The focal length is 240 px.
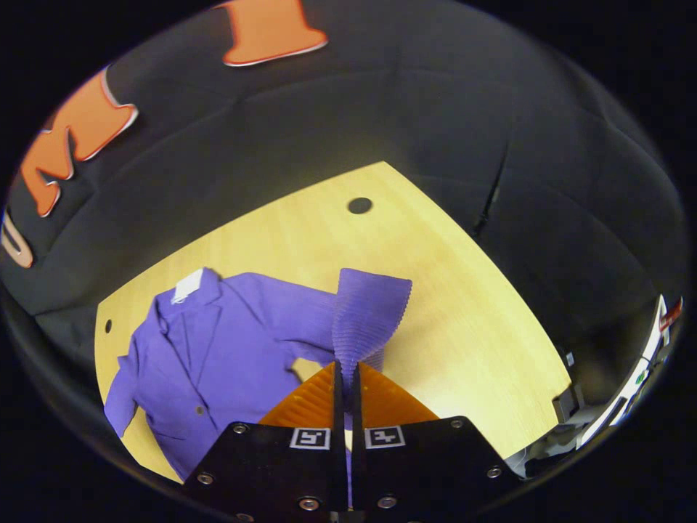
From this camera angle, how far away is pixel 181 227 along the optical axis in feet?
1.48

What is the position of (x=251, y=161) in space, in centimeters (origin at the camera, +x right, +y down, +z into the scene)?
(-19.0, -22.7, 39.8)

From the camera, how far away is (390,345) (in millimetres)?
304

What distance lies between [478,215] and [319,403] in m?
0.90

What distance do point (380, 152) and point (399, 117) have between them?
123mm

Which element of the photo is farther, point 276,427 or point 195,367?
point 195,367

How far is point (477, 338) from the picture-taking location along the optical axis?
284mm

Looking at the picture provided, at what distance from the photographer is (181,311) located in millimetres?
382

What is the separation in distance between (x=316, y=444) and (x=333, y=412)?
2.8 centimetres

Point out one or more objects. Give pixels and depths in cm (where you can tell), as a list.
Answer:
- wooden table (454, 320): 30.9 cm
- sleeve (370, 312)

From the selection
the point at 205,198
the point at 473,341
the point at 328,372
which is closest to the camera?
the point at 328,372

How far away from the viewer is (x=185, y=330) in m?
0.35

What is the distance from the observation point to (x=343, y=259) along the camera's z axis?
16.11 inches

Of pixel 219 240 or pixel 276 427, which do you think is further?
pixel 219 240

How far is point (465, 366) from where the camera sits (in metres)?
0.26

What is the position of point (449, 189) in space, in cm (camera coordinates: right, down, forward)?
(31.5, -25.7, 65.3)

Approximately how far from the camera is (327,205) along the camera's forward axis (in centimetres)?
50.8

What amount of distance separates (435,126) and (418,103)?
92 mm
